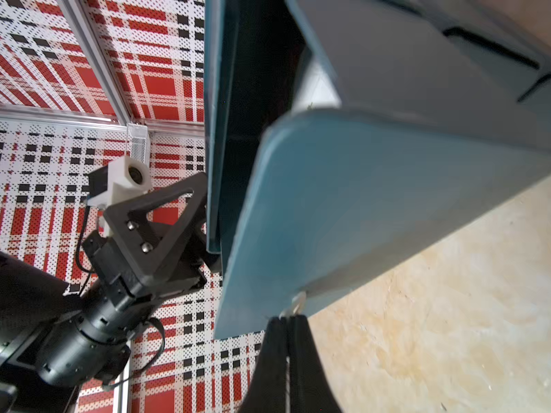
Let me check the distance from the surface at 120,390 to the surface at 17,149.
66.3cm
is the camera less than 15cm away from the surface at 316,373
Yes
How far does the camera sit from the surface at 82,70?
56.9cm
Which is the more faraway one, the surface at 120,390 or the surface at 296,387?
The surface at 120,390
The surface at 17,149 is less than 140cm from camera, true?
Yes
